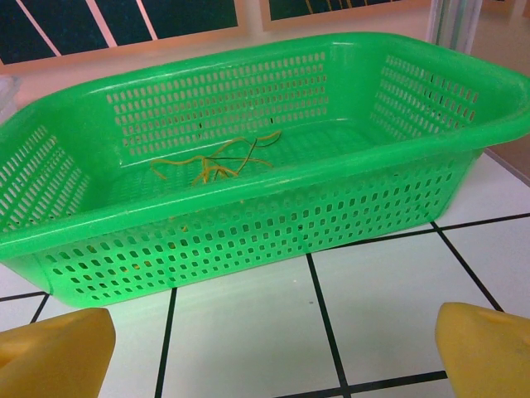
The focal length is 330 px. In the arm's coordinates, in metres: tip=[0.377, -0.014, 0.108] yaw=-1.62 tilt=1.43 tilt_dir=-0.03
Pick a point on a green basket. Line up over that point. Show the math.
Green basket: pixel (248, 223)
Spot straight below the gripper: below the image
Error right in the image: about -0.017 m
Error up in the image: about 0.091 m
Image right, in the arm's axes = (cos(yaw), sin(yaw)) = (cos(-1.62), sin(-1.62)) = (-0.049, -0.999)
Image up, in the arm's axes = (-sin(yaw), cos(yaw)) = (0.999, -0.049)
Move = error right * image right + error up * image up = -0.017 * (-0.049, -0.999) + 0.091 * (0.999, -0.049) = (0.092, 0.013) m
Target = tip + move = (0.377, -0.014) + (0.092, 0.013) = (0.469, -0.001) m
Length of the move = sqrt(0.092^2 + 0.013^2) = 0.093 m
Lined up to begin with (within 0.02 m)? 0.093 >= 0.02, so no
